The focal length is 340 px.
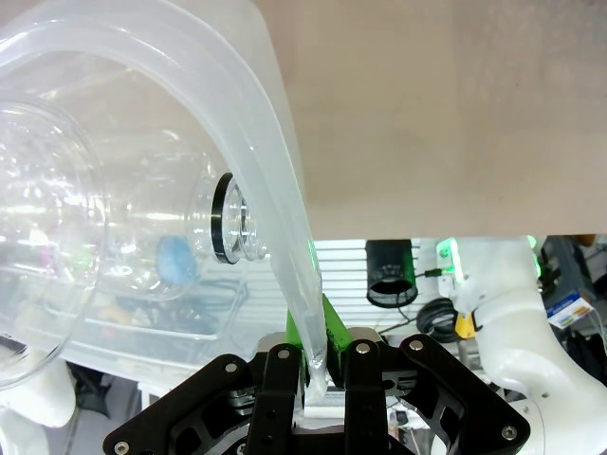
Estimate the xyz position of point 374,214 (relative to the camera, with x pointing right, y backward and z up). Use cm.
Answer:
(6.9, -33.5, 2.0)

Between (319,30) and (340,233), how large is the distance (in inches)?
8.08

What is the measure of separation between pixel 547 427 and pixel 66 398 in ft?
2.346

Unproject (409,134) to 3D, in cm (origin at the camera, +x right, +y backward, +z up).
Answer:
(8.7, -26.7, 8.3)

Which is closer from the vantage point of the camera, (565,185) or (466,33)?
(466,33)

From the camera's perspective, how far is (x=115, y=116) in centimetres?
24.4

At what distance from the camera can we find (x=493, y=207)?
0.312 meters

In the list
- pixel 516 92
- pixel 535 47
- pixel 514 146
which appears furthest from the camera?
pixel 514 146

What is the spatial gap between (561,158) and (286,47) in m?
0.269

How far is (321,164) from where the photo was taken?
29.8 centimetres

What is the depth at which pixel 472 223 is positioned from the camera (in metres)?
0.329

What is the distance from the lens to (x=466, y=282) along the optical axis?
46.8 cm

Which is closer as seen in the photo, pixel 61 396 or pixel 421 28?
pixel 421 28

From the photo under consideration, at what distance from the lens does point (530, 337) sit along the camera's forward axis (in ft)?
1.147

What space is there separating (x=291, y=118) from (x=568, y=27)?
244mm

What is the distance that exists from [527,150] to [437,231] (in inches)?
5.04

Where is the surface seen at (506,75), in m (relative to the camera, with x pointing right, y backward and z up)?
(0.158, -0.215, 0.124)

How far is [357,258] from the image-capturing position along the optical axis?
60.5cm

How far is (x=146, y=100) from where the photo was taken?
0.237m

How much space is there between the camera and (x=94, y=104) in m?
0.237

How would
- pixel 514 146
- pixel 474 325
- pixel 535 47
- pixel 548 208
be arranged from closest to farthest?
pixel 535 47 → pixel 514 146 → pixel 548 208 → pixel 474 325

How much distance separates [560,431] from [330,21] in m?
0.447

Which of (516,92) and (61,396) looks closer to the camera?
(516,92)
